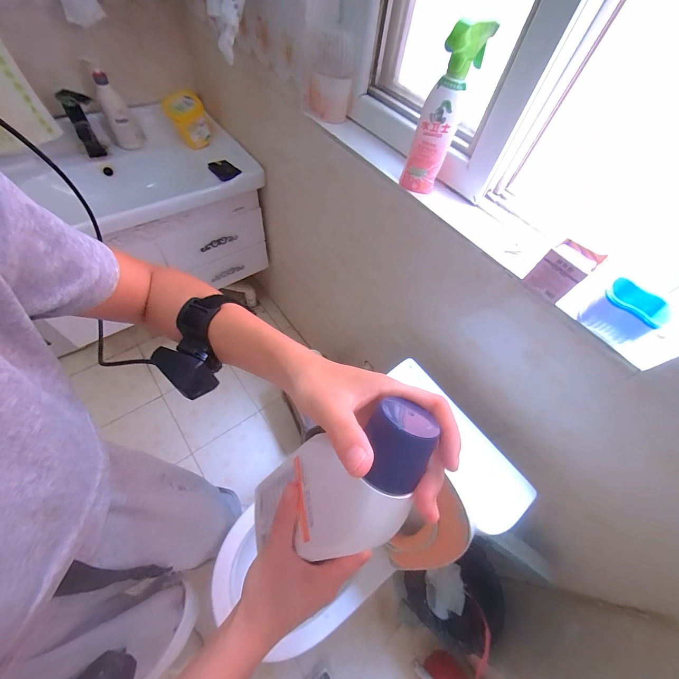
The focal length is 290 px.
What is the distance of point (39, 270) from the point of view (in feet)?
0.674

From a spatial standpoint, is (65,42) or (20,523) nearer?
(20,523)

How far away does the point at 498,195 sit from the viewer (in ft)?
1.936

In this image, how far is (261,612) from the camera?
0.223 meters

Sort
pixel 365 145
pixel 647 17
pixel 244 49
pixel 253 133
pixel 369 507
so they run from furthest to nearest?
pixel 253 133, pixel 244 49, pixel 365 145, pixel 647 17, pixel 369 507

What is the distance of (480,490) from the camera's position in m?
0.552

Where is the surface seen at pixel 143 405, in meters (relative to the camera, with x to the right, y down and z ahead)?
(-0.816, 0.273, 1.225)

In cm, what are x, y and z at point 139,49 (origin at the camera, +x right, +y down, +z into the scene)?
(-63.9, -92.6, 94.2)

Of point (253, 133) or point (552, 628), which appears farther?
point (253, 133)

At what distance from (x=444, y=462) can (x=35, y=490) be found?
279mm

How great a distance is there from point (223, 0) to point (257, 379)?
118.5 centimetres

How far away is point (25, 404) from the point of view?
0.645 feet

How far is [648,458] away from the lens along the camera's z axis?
1.543 feet

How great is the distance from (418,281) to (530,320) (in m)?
0.242

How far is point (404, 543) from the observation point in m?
0.626

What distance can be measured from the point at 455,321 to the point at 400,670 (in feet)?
3.587

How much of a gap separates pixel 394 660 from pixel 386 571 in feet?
1.509

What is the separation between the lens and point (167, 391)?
126.5 cm

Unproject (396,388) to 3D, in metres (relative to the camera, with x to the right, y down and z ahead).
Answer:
(0.038, 0.033, 0.194)

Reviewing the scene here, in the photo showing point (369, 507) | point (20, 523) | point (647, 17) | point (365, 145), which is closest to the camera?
point (369, 507)

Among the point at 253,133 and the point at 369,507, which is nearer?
the point at 369,507

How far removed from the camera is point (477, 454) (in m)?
0.583

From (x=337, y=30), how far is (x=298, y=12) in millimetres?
80
